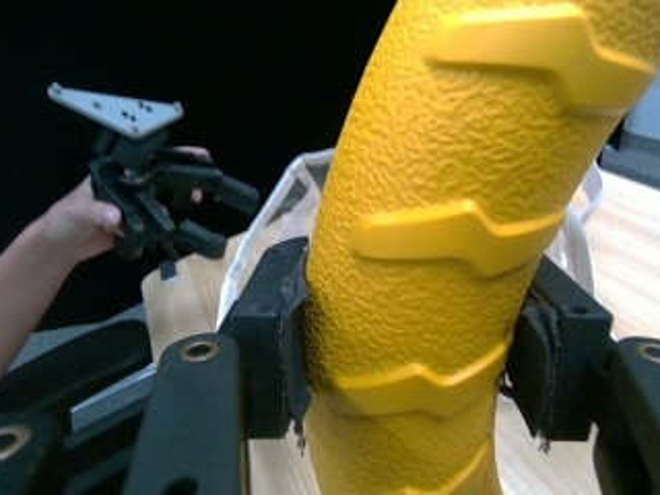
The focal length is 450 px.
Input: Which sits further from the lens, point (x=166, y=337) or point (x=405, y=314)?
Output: point (x=166, y=337)
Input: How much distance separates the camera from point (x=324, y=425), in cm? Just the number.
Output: 8.5
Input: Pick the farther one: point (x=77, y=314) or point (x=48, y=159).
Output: point (x=77, y=314)
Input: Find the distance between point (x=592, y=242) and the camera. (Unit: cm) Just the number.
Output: 46.5
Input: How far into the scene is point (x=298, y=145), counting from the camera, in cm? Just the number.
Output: 140.3
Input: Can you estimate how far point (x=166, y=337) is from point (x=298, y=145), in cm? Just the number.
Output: 98.5
